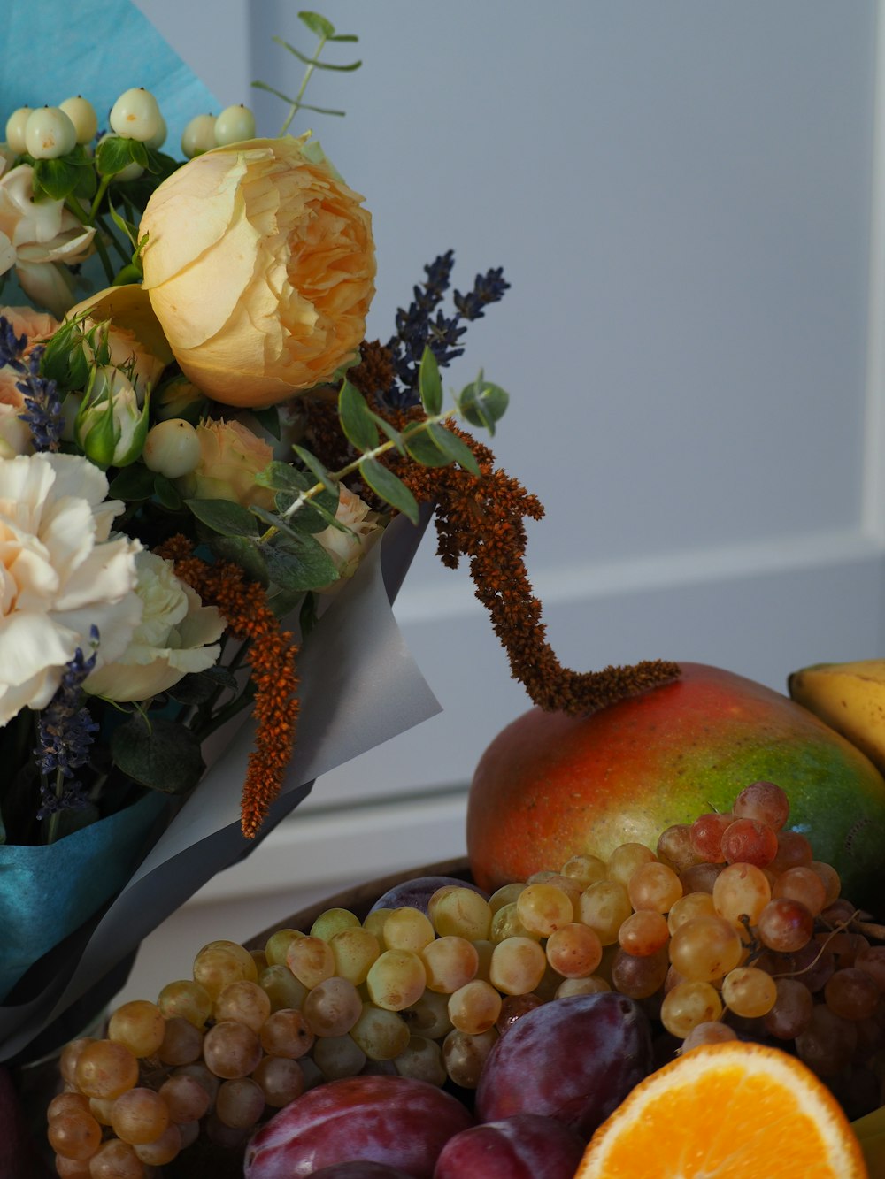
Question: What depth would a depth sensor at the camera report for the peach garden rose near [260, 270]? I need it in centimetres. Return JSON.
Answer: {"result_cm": 47.4}

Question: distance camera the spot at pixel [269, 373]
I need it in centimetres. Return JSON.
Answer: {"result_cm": 48.9}

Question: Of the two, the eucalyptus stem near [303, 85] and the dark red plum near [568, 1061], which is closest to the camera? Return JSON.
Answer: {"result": "dark red plum"}

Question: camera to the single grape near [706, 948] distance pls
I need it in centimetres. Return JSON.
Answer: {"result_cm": 47.0}

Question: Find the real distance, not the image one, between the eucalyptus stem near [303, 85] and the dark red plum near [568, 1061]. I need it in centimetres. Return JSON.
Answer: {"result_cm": 28.8}

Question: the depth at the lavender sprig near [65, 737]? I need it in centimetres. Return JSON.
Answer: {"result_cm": 46.3}

